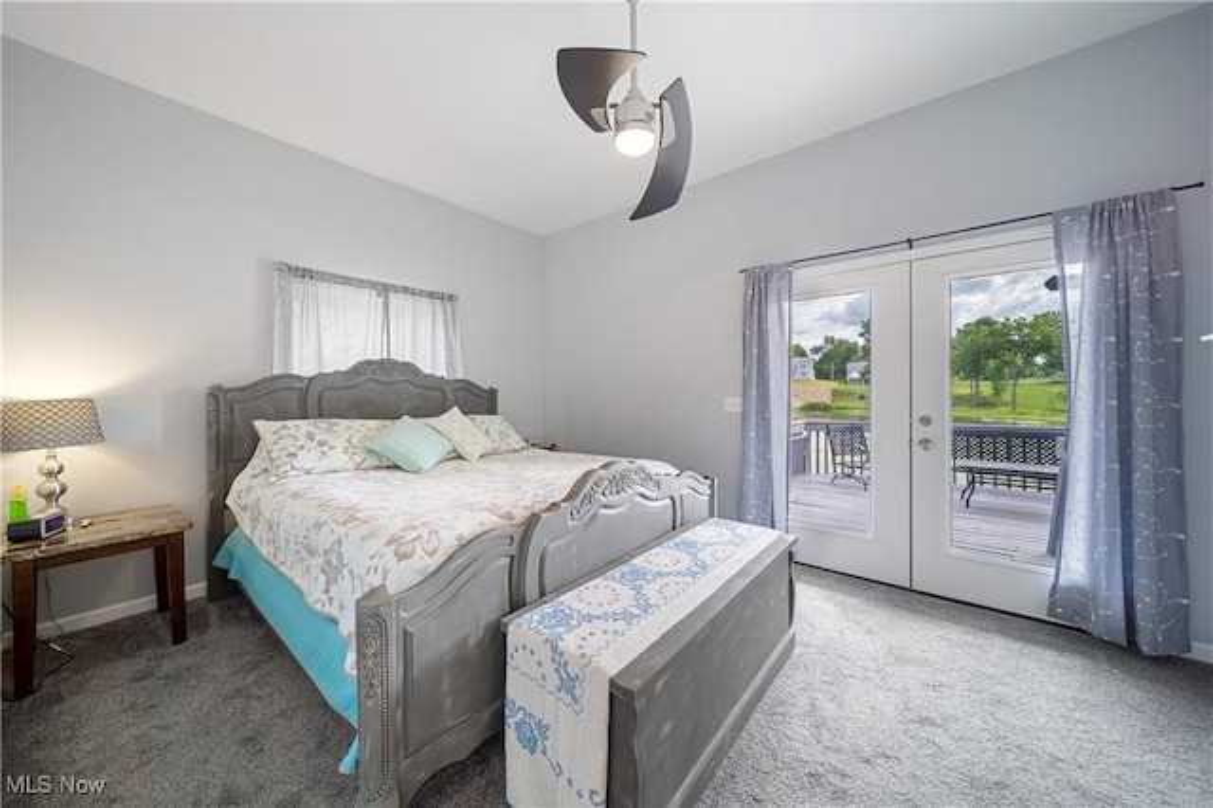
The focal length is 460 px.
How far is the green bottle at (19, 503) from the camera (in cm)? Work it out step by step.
Opposite edges: (16, 484), (19, 521)
True size: about 16.3 cm
Size in the image = sqrt((19 - 16)^2 + (521 - 484)^2) = 37 px
Distance = focal length * true size / size in the image = 460 * 16.3 / 37 = 202.6 cm
